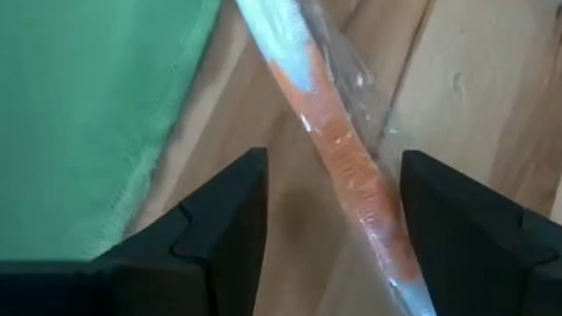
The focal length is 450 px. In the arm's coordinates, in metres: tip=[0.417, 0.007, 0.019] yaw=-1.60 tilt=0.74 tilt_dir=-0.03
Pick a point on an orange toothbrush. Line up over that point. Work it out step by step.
Orange toothbrush: at (317, 109)
Spot straight below the gripper: (331, 184)
Gap right in the image ≈ -0.004 m
Gap up in the image ≈ 0.019 m
Image right, in the arm's axes = (cos(yaw), sin(yaw)) = (cos(-1.60), sin(-1.60)) = (-0.029, -1.000)
Image up, in the arm's axes = (-sin(yaw), cos(yaw)) = (1.000, -0.029)
Move = gap right × image right + gap up × image up = -0.004 × (-0.029, -1.000) + 0.019 × (1.000, -0.029) = (0.019, 0.003) m
New position = tip + move = (0.417, 0.007) + (0.019, 0.003) = (0.436, 0.010) m
Length of the move = √(0.019² + 0.003²) = 0.019 m
Lined up already (within 0.02 m)? 0.019 < 0.02, so yes
